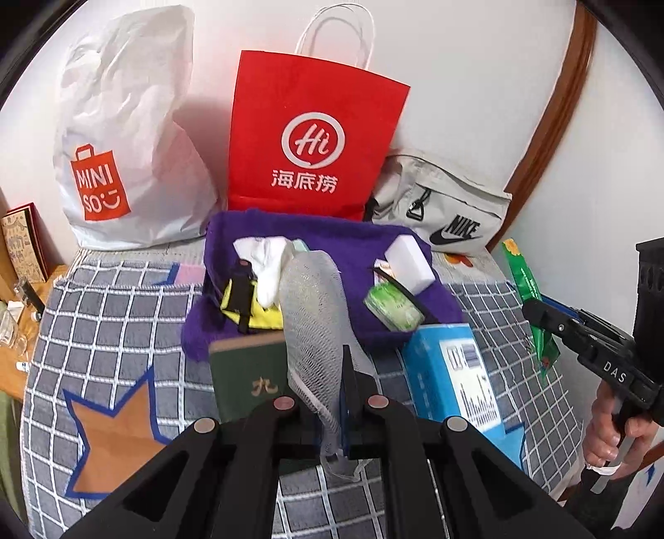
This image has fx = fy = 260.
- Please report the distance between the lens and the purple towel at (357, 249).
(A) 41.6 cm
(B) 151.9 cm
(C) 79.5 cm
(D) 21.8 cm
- (A)
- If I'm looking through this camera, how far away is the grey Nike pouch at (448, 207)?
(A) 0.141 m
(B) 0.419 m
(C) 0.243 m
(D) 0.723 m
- (B)
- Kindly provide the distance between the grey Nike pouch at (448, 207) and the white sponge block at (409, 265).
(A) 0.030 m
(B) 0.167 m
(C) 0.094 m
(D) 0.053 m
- (B)
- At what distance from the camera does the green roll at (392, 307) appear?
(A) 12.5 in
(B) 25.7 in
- (A)
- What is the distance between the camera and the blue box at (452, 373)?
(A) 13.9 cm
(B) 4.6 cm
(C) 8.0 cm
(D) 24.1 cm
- (D)
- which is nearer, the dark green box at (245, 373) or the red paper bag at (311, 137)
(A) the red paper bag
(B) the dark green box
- (B)
